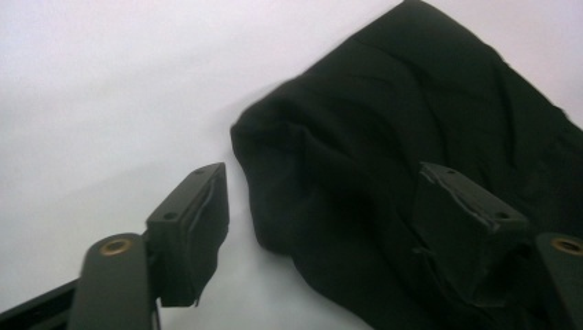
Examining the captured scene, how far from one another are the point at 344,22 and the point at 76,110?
6.84 inches

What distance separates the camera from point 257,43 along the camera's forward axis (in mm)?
184

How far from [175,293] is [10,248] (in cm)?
9.1

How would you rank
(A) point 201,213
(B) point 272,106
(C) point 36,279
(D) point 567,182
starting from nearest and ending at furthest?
(A) point 201,213, (C) point 36,279, (B) point 272,106, (D) point 567,182

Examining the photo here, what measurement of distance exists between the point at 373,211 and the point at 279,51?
0.112 meters

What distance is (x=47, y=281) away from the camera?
0.366 ft

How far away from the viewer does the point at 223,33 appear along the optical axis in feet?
0.594

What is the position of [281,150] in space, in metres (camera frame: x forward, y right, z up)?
(0.151, -0.005, 0.007)

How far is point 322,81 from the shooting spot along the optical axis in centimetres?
18.1

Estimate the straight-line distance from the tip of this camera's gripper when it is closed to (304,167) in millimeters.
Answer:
35

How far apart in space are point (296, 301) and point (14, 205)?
122mm

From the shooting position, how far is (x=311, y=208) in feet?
0.437

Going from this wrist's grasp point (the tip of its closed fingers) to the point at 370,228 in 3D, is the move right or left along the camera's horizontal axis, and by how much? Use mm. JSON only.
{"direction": "right", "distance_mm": 29}

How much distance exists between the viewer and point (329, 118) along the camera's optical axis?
0.554 ft

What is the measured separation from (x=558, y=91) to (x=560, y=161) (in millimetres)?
73

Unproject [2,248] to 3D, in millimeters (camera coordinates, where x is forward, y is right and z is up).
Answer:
(112, -110, -31)

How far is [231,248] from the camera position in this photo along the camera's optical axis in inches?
5.19

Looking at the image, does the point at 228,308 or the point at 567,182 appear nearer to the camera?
the point at 228,308

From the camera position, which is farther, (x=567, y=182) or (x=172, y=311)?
(x=567, y=182)

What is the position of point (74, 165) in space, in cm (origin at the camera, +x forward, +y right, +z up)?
(13.0, -9.5, 0.0)

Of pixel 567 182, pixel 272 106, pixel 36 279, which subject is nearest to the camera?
pixel 36 279

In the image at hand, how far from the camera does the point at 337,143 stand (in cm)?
16.3

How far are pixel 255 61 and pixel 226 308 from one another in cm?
13.3

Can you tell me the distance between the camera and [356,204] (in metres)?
0.148

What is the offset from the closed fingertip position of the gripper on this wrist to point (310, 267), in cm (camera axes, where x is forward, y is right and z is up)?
(0.5, -0.2, -3.3)

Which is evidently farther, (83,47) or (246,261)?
(83,47)

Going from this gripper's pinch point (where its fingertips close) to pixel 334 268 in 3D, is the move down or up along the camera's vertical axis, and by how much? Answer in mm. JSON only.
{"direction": "down", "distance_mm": 36}
